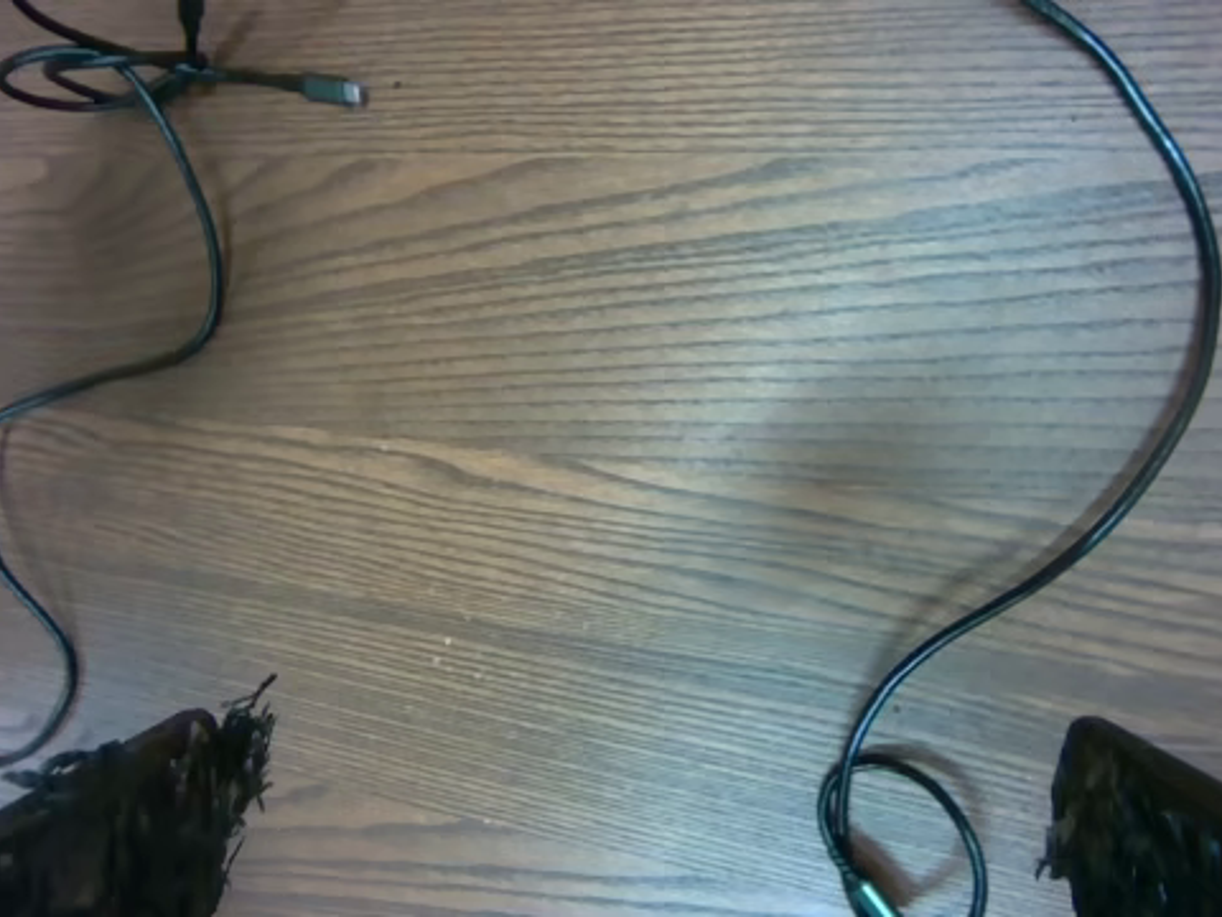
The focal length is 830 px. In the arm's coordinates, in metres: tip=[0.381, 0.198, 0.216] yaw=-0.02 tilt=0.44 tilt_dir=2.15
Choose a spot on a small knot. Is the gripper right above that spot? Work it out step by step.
Small knot: pixel (105, 75)
Where the gripper would land: (812, 506)
Offset right in the picture: about -0.333 m
Offset up in the picture: about 0.192 m
Picture right, in the arm's axes = (cos(yaw), sin(yaw)) = (cos(-0.02), sin(-0.02)) = (1.000, -0.020)
Picture up, in the arm's axes = (-sin(yaw), cos(yaw)) = (0.020, 1.000)
Move = offset right * picture right + offset up * picture up = -0.333 * (1.000, -0.020) + 0.192 * (0.020, 1.000) = (-0.329, 0.199) m
New position = tip + move = (0.381, 0.198) + (-0.329, 0.199) = (0.052, 0.397) m
Distance to move = sqrt((-0.329)^2 + 0.199^2) = 0.385 m
Lined up (within 0.02 m)? 0.385 >= 0.02, so no
